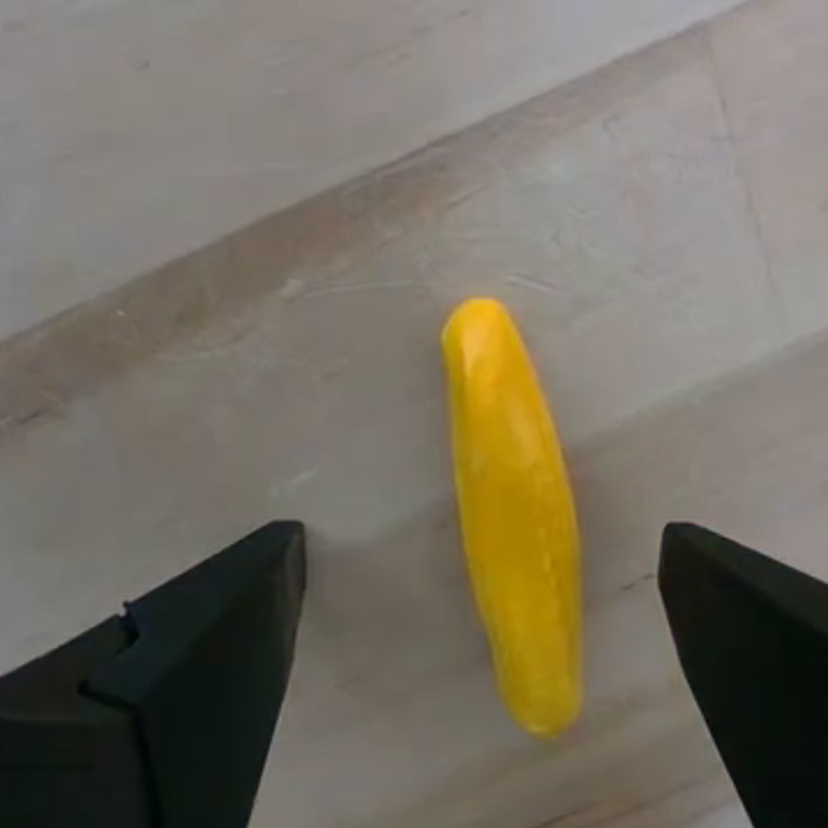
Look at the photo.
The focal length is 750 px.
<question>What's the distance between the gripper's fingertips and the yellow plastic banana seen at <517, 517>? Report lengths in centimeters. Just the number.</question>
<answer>1.0</answer>
